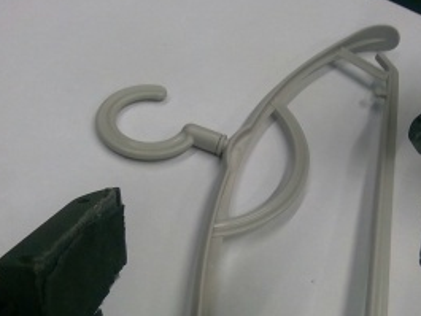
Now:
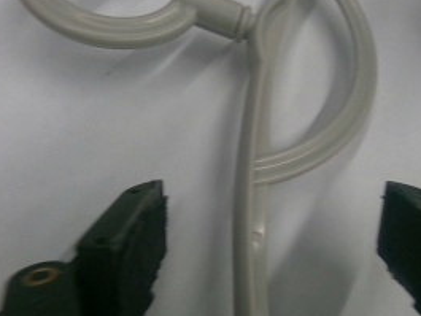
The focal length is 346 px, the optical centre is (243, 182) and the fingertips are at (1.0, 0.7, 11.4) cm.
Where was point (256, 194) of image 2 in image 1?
[212, 242]
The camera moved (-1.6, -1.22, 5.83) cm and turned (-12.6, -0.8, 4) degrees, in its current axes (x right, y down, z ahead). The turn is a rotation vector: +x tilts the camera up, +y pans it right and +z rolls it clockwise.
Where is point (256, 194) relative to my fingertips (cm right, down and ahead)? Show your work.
In image 1: (212, 242)
Lens distortion: small
With the camera's turn undone = (212, 242) rotated by (12.6, 0.8, -4) degrees = (219, 167)
Parallax in x = 219 - 256 = -37 px
Pixels from centre = 219 - 243 = -24 px
Depth = (focal length * move right - pixels from centre * move ahead) / parallax = (346 * (-1.6) - (-24) * 5.83) / (-37) = (-553.6 - (-139.92)) / (-37) = -413.68 / (-37) = 11.2 cm
Right of the camera = (x - centre x) * depth / focal length = (256 - 243) * 11.2 / 346 = 0.4 cm
Down from the camera = (y - centre y) * depth / focal length = (194 - 182) * 11.2 / 346 = 0.4 cm
Offset = (right, down, depth) - fingertips = (0.4, 0.4, 11.2) - (1.0, 0.7, 11.4) = (-0.6, -0.3, -0.2) cm
Between the fingers? yes
